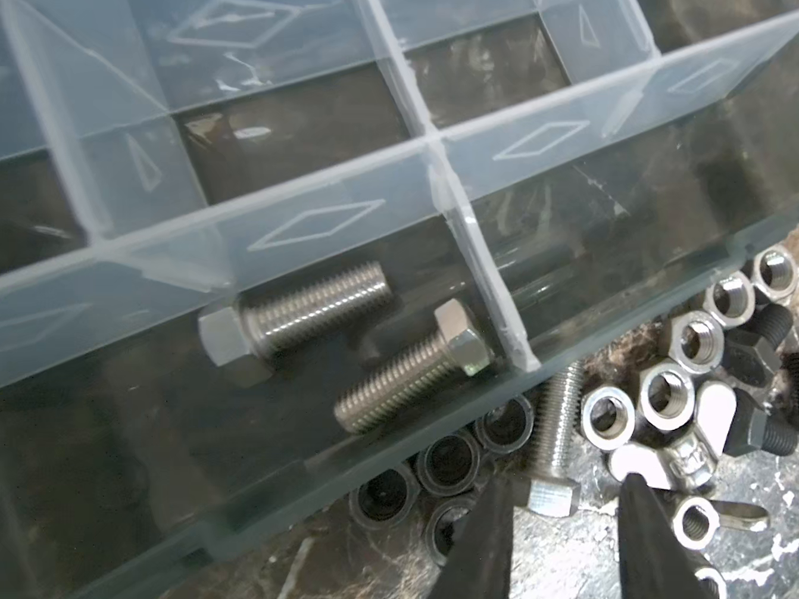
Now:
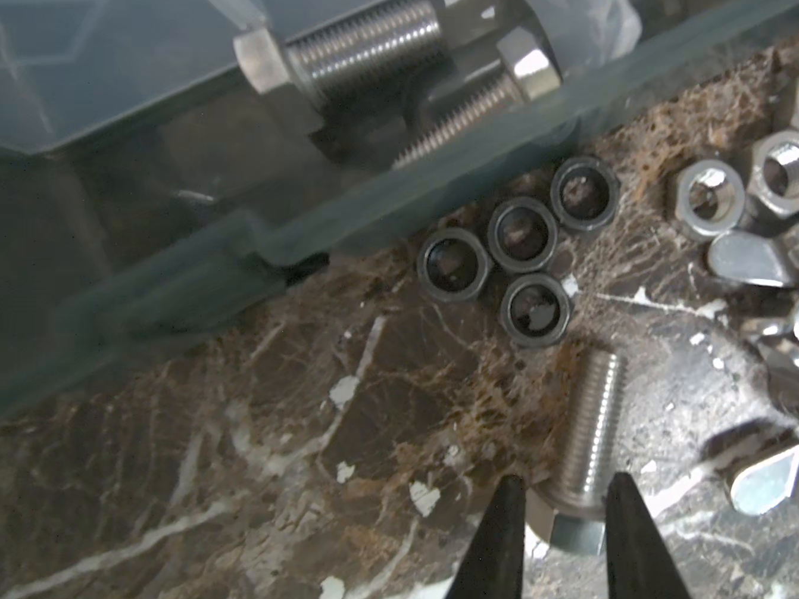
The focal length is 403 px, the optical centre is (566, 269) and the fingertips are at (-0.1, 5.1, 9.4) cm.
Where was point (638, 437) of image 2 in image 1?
out of view
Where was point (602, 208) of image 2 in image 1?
[520, 431]
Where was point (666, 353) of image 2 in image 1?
[574, 551]
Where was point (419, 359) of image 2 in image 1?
[343, 579]
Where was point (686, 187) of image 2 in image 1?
[588, 411]
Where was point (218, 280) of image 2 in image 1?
[161, 581]
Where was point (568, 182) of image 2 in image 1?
[490, 411]
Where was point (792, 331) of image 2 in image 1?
[674, 532]
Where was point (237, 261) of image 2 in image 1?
[182, 558]
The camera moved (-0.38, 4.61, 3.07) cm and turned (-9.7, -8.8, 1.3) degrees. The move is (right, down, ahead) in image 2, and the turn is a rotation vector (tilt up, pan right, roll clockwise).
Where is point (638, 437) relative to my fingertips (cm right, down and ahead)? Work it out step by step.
In image 1: out of view, so can't triangulate
Depth by eye ≈ 13.0 cm
Right of the camera ≈ 2.3 cm
Down from the camera ≈ 5.1 cm
Offset = (right, down, depth) − fingertips = (2.3, 5.1, 13.0) − (-0.1, 5.1, 9.4) = (2.4, 0.0, 3.6) cm
Would closing now pinch that exact spot? no
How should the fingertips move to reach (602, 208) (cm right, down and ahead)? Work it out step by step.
In image 1: (520, 431)
Lens distortion: small, but non-square pixels can throw off triangulation
Depth by eye ≈ 12.1 cm
Right of the camera = (x − centre x) × depth / focal length = (602 − 566) × 12.1 / 403 = 1.1 cm
Down from the camera = (y − centre y) × depth / focal length = (208 − 269) × 12.1 / 403 = -1.8 cm
Offset = (right, down, depth) − fingertips = (1.1, -1.8, 12.1) − (-0.1, 5.1, 9.4) = (1.2, -6.9, 2.7) cm
Would closing now pinch that exact spot? no
